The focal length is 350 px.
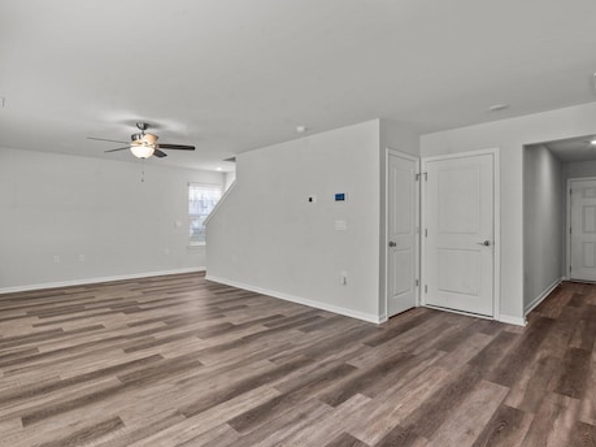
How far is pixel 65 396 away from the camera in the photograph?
2392 millimetres

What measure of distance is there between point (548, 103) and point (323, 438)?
4041 mm

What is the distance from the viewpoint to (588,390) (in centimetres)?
281

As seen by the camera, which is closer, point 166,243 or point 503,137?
point 503,137

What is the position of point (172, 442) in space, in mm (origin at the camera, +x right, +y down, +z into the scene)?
(-731, 1254, 1957)

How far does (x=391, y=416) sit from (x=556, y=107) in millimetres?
3814

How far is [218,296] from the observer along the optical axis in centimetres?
567

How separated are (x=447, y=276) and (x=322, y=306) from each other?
1.77 metres

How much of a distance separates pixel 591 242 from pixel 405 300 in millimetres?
4963

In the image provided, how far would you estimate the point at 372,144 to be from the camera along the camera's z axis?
14.8 feet

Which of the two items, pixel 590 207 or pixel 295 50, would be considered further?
pixel 590 207

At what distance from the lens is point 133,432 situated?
2.03 m

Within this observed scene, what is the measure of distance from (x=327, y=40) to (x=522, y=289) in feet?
12.6

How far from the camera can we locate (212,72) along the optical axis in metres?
2.95

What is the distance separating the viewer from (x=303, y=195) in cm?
535

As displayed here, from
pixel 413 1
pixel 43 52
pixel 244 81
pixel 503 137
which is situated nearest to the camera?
pixel 413 1

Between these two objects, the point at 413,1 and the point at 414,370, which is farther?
the point at 414,370

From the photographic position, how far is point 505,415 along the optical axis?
243 cm

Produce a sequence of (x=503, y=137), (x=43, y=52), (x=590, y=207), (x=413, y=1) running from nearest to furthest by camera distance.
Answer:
(x=413, y=1) < (x=43, y=52) < (x=503, y=137) < (x=590, y=207)

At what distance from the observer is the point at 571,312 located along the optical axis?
509 cm

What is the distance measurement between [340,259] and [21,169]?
230 inches

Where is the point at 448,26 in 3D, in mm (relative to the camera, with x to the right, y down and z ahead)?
(978, -1297, 2364)

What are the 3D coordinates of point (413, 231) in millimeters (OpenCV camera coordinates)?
(1625, 118, 5135)
